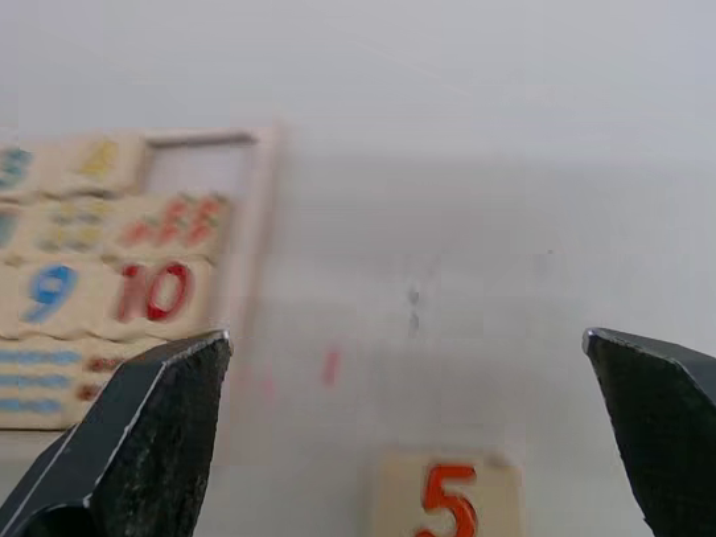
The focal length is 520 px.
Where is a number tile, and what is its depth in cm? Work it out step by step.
Location: (445, 512)
Opposite edges: (373, 515), (522, 525)
Size in pixels = √((522 − 373)² + (525 − 515)²) = 149 px
Actual size ≈ 3.5 cm
Depth = focal length × actual size ÷ size in pixels = 520 × 3.5 ÷ 149 = 12.2 cm
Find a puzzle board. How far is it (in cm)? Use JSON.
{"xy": [75, 258], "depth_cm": 16.8}
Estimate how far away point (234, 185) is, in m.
0.178
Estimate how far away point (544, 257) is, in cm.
15.1
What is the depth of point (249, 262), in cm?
16.3
